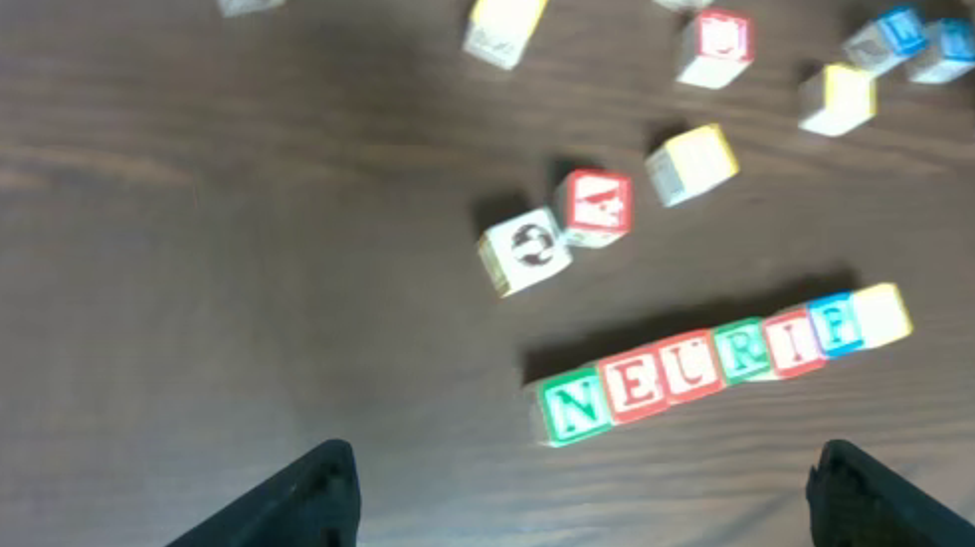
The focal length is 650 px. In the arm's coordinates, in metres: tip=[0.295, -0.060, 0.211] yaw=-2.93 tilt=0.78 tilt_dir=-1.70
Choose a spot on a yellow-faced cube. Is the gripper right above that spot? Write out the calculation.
Yellow-faced cube: pixel (838, 96)
Spot straight below the gripper: (428, 442)
Gap right in the picture ≈ 0.219 m
Gap up in the picture ≈ 0.196 m
Picture right, in the arm's axes = (cos(yaw), sin(yaw)) = (cos(-2.93), sin(-2.93)) = (-0.978, -0.210)
Picture up, in the arm's axes = (-sin(yaw), cos(yaw)) = (0.210, -0.978)
Move = gap right * picture right + gap up * picture up = 0.219 * (-0.978, -0.210) + 0.196 * (0.210, -0.978) = (-0.173, -0.238) m
Goal = tip + move = (0.295, -0.060) + (-0.173, -0.238) = (0.122, -0.298) m
Length of the move = sqrt((-0.173)^2 + (-0.238)^2) = 0.294 m
Lined up (within 0.02 m)? 0.294 >= 0.02, so no
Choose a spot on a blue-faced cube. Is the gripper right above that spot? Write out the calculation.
Blue-faced cube: pixel (886, 42)
Spot straight below the gripper: (428, 442)
Gap right in the picture ≈ 0.263 m
Gap up in the picture ≈ 0.243 m
Picture right, in the arm's axes = (cos(yaw), sin(yaw)) = (cos(-2.93), sin(-2.93)) = (-0.978, -0.210)
Picture up, in the arm's axes = (-sin(yaw), cos(yaw)) = (0.210, -0.978)
Move = gap right * picture right + gap up * picture up = 0.263 * (-0.978, -0.210) + 0.243 * (0.210, -0.978) = (-0.206, -0.293) m
Goal = tip + move = (0.295, -0.060) + (-0.206, -0.293) = (0.089, -0.353) m
Length of the move = sqrt((-0.206)^2 + (-0.293)^2) = 0.358 m
Lined up (within 0.02 m)? 0.358 >= 0.02, so no
